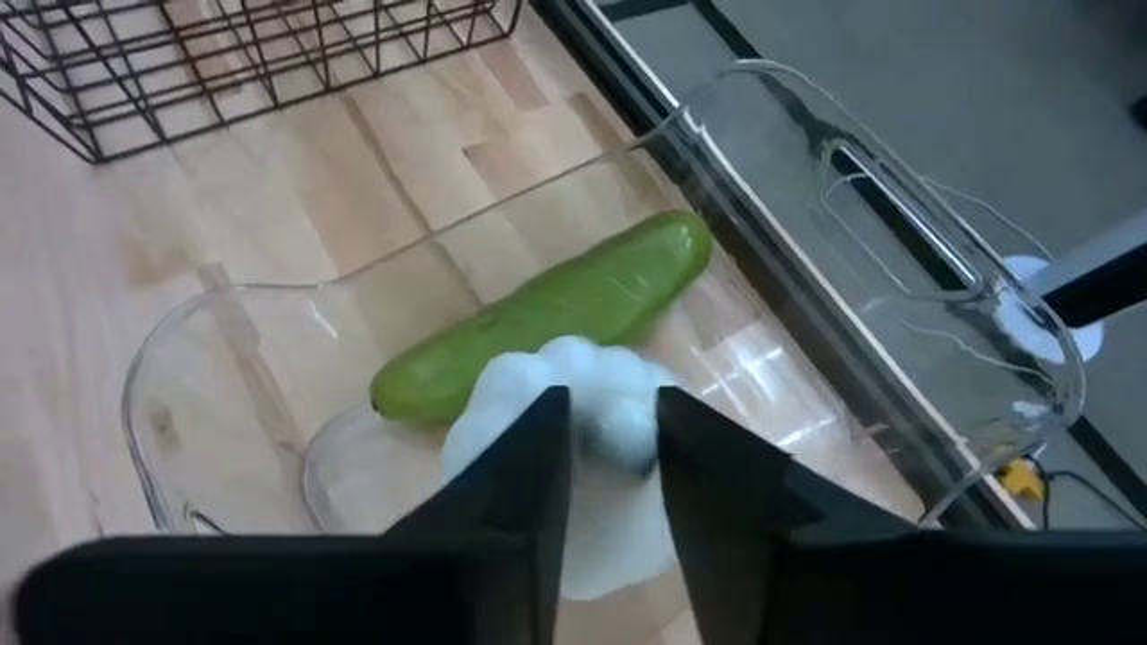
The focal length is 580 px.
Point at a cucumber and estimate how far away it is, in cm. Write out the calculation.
Pixel: (599, 298)
Endpoints: (382, 414), (711, 244)
Span in the image = sqrt((711 - 382)**2 + (414 - 244)**2) = 370 px
Physical span ~ 15.9 cm
Distance = focal length * physical span / span in the image = 580 * 15.9 / 370 = 24.9 cm
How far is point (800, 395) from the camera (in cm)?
28.4
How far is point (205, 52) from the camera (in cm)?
31.9
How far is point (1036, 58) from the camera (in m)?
1.910
